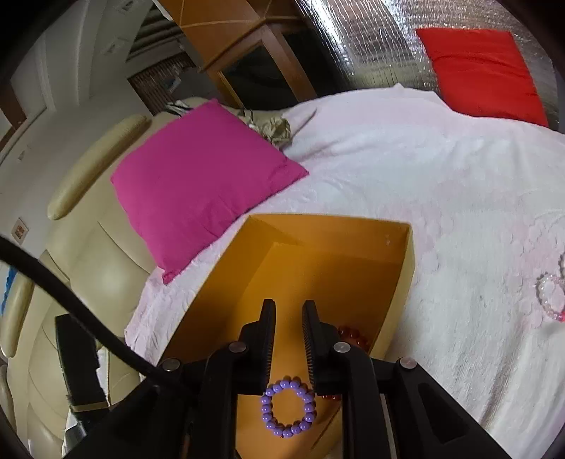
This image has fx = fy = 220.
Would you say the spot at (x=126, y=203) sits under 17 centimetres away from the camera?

No

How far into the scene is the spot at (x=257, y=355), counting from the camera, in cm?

7.9 centimetres

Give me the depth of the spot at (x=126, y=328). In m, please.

0.425 metres

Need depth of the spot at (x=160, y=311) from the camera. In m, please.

0.375 metres

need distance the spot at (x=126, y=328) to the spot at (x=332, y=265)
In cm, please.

53.9 centimetres

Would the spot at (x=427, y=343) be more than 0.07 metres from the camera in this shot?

Yes

